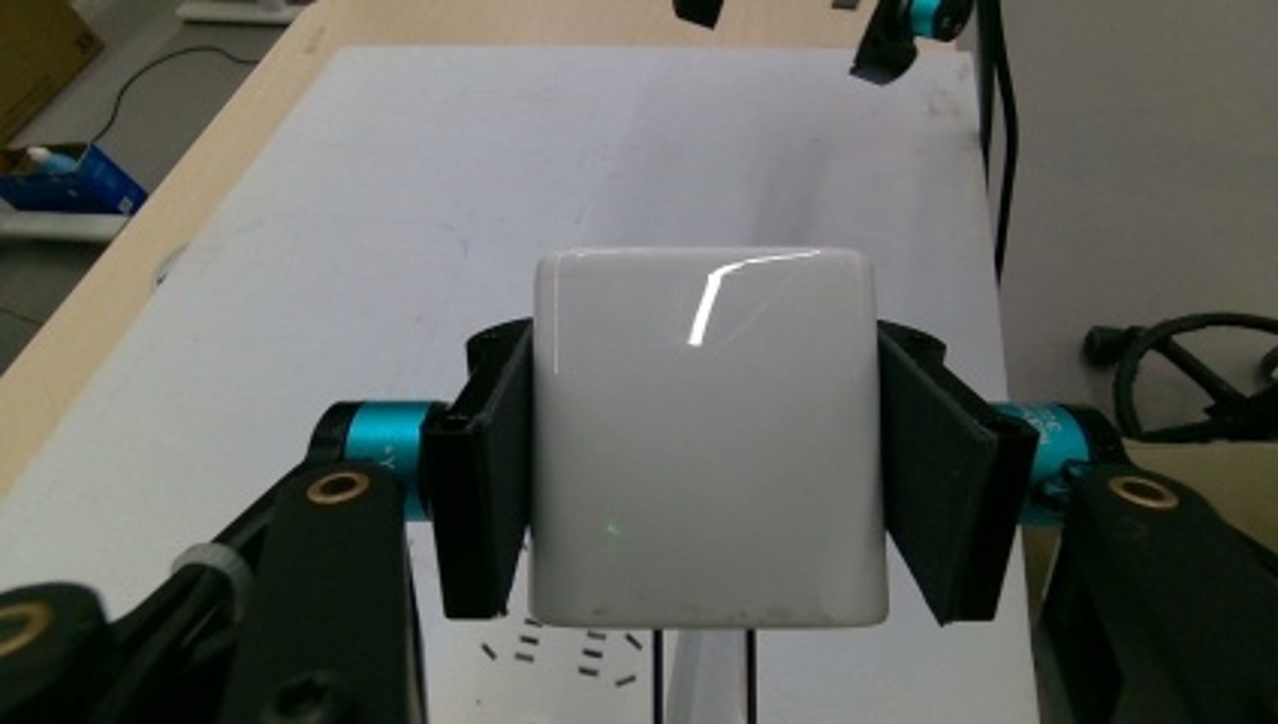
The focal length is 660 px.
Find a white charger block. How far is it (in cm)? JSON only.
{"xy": [706, 493], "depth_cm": 8.5}
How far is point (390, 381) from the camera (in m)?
0.360
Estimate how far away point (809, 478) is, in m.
0.085
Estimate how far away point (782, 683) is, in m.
0.256
